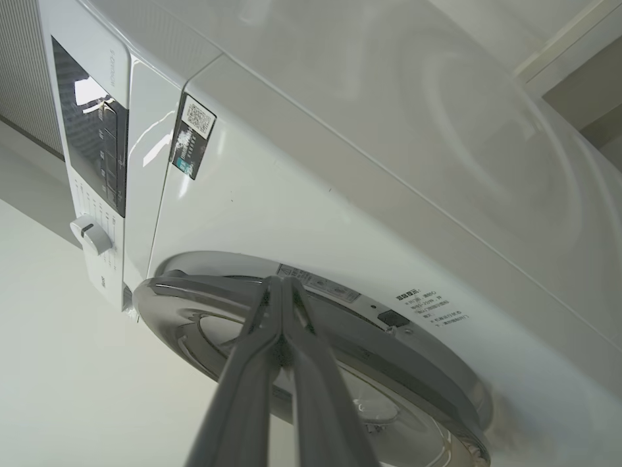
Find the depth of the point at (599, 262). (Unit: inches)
It's roughly 13.4 inches from the lens.

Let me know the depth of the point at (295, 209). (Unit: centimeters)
It's about 23.1 centimeters away.

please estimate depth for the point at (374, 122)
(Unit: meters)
Roughly 0.258 meters.

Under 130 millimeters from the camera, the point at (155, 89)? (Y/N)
N

